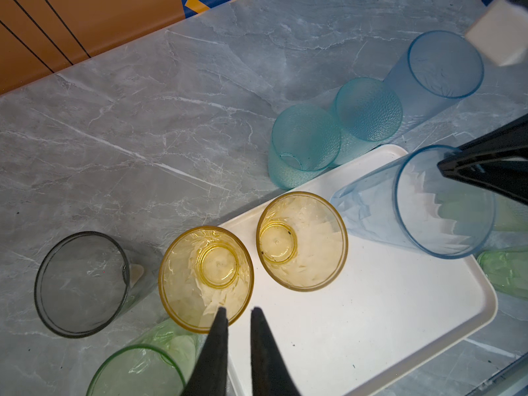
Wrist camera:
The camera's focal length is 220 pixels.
Would lining up on the frosted blue tumbler at (431, 205) mean heading right? Answer yes or no. Yes
Along the hand's own axes, what displacement gets it to the tray at (357, 332)? (Unit: inches) Go 6.6 inches right, 8.4 inches down and 5.3 inches forward.
In the gripper's frame of reference, is the teal tumbler at (312, 121) up or down from the jaws' axis, and how much? (Unit: inches) Looks like 1.6 inches up.
